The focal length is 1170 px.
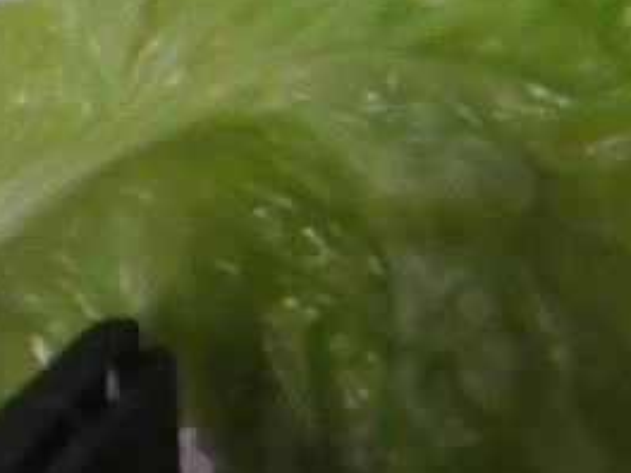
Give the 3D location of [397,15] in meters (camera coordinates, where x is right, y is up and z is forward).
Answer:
(0.010, 0.026, 0.138)

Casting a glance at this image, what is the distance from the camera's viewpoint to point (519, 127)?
13.3cm

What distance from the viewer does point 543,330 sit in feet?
0.422

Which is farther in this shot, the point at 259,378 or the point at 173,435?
the point at 259,378

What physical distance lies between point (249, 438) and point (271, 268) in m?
0.021

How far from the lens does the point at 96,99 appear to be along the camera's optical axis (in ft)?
0.452

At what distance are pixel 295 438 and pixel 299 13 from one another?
5.0 cm

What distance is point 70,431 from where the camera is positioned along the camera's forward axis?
0.096 metres

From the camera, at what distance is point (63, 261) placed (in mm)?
140

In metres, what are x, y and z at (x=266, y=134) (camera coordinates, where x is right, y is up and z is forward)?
(-0.006, 0.012, 0.137)

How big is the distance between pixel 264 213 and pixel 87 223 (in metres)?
0.020

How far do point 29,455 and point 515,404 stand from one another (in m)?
0.055

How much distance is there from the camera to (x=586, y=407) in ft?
0.420

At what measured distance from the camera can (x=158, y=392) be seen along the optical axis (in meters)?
0.116

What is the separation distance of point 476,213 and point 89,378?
0.048 metres

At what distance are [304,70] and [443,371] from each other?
0.038m

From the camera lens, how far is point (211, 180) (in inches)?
5.46

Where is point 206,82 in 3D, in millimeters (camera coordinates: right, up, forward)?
(-13, 18, 139)

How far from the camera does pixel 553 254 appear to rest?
131mm
